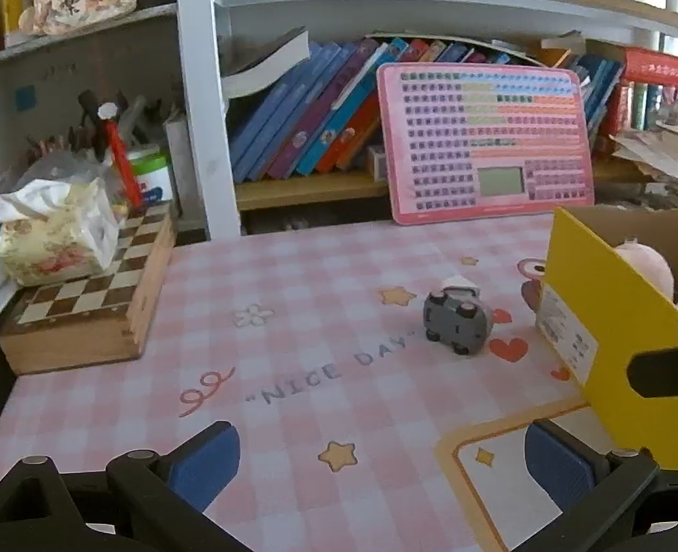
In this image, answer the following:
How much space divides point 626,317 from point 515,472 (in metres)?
0.128

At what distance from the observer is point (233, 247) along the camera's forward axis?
1.980 ft

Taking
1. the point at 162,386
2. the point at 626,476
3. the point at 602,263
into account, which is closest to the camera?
the point at 626,476

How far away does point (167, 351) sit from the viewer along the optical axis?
42.6 cm

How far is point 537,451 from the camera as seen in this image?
0.119 m

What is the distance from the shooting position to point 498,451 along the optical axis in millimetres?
303

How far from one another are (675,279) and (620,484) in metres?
0.448

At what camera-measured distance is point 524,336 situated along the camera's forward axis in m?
0.413

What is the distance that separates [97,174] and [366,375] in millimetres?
451

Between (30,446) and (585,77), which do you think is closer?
(30,446)

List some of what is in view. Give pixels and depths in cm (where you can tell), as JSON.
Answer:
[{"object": "wooden chessboard box", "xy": [95, 308], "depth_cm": 40.7}, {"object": "small grey toy", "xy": [455, 320], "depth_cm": 39.2}, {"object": "tissue pack", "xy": [56, 237], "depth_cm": 41.6}, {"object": "pink plush", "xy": [646, 263]}, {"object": "pink keypad board", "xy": [485, 145], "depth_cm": 63.3}, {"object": "yellow cardboard box", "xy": [610, 341], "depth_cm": 30.1}]

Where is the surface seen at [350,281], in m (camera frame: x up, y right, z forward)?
(-0.006, 0.012, 0.512)

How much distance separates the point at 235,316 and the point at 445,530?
293 mm

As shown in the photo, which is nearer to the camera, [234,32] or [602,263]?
[602,263]

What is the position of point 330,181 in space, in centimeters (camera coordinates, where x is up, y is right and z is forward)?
(13.2, -1.3, 67.4)

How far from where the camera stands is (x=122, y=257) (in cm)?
49.2

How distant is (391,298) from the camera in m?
0.480

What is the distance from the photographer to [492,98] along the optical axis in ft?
2.067
